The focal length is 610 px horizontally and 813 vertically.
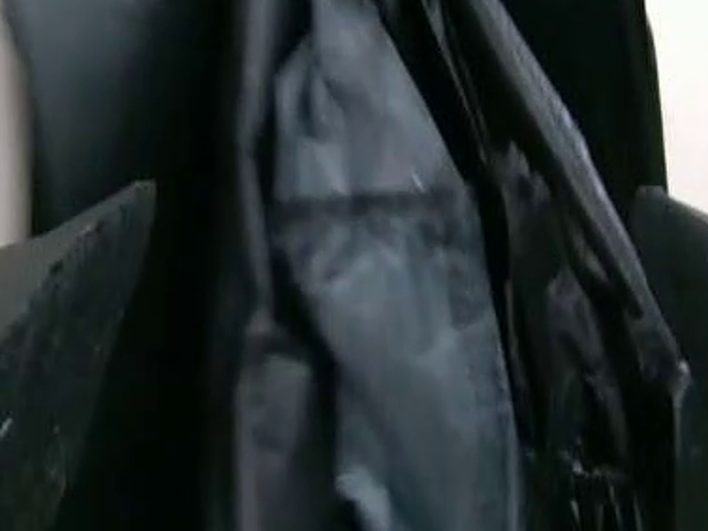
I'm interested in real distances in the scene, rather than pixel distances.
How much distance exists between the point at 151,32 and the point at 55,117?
0.038m

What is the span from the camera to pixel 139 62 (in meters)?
0.184

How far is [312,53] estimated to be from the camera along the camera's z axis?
0.646 ft

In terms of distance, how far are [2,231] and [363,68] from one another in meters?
0.134

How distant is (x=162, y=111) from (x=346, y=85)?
0.192 ft

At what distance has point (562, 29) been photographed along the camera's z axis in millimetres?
280

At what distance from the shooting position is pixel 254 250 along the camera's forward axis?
18.1 centimetres

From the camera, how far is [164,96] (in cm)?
18.8

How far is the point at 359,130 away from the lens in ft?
0.633

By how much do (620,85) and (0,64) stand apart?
0.263 metres

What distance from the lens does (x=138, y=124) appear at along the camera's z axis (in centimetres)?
18.2

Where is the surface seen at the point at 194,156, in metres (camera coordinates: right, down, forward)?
(-0.051, -0.026, 0.193)

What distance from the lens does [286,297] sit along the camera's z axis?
18.0 cm

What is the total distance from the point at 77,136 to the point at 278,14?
0.233ft

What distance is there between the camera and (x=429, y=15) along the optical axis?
0.702ft

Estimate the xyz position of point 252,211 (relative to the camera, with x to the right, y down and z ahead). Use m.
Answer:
(-0.030, -0.012, 0.182)

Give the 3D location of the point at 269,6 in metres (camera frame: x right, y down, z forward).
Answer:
(-0.028, -0.065, 0.200)
